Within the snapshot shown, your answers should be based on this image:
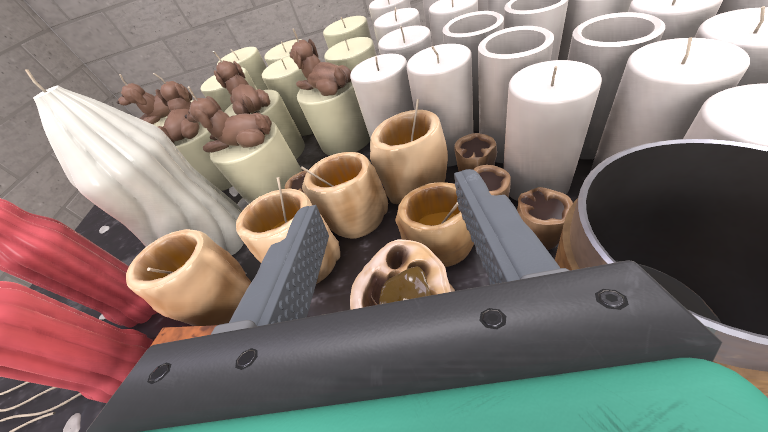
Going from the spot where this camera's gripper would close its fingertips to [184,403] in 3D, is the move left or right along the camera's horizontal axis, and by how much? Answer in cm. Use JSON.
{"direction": "left", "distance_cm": 4.0}

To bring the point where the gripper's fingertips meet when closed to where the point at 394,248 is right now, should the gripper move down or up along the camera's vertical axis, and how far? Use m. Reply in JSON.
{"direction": "down", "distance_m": 0.028}

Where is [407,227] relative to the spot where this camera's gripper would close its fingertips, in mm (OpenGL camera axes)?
(17, -14, -96)

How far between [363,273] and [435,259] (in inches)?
1.93

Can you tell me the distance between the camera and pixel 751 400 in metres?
0.037

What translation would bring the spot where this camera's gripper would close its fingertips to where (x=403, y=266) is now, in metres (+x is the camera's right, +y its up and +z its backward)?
(0.011, -0.038, -0.049)

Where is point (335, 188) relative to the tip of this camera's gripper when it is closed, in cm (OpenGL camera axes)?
(-4.6, 2.0, -12.2)

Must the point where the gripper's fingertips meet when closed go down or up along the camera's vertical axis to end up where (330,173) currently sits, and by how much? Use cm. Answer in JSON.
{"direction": "up", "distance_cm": 3.9}

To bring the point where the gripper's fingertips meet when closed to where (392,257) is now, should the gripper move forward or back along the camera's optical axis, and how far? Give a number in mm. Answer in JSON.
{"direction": "forward", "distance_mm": 65}

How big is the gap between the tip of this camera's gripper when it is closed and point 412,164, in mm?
138

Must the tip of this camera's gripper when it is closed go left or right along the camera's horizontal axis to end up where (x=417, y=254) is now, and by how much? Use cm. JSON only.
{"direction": "right", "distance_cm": 2.1}

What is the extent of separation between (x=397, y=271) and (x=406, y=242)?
0.077 feet

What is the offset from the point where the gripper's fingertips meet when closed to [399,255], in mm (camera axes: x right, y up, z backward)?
(9, -33, -66)

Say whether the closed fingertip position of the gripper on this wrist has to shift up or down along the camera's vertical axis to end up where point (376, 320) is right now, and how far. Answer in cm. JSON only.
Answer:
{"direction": "down", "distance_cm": 2.7}

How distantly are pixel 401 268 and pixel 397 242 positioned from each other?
0.022m

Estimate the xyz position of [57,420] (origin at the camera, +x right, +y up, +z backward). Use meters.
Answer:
(-0.294, -0.184, -0.275)

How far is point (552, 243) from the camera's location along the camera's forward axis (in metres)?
0.251

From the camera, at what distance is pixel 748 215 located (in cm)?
15.1

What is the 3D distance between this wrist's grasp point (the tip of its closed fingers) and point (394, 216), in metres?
0.184

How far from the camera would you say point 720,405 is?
1.48 inches
